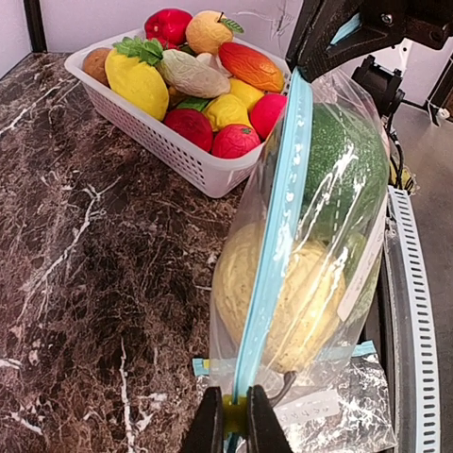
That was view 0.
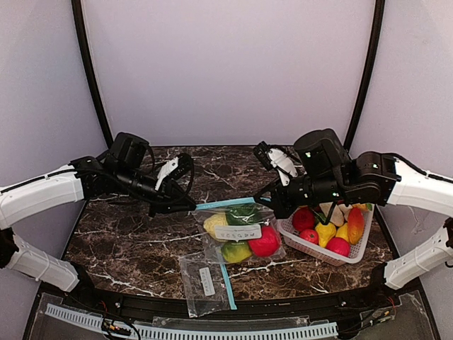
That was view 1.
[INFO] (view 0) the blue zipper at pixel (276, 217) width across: 0.4 inches
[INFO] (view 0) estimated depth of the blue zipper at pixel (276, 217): 4.3 inches
